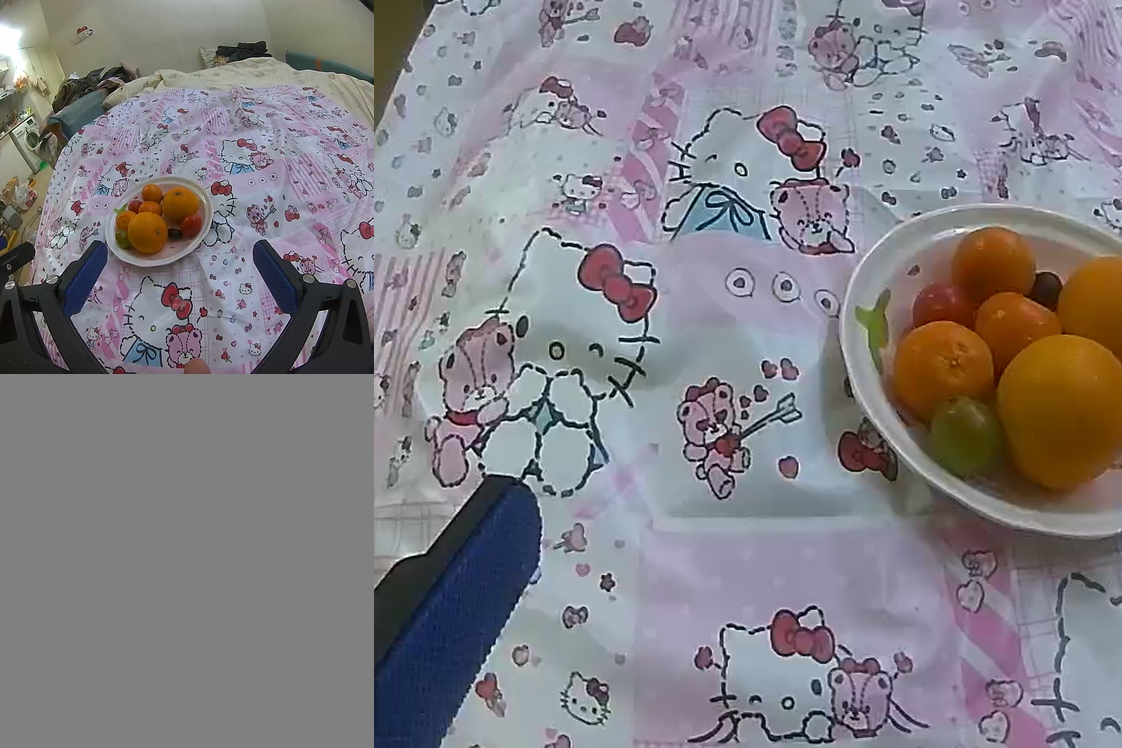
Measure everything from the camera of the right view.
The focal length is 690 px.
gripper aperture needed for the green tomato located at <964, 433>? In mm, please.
29 millimeters

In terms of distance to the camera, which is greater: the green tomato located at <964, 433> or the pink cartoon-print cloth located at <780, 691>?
The green tomato

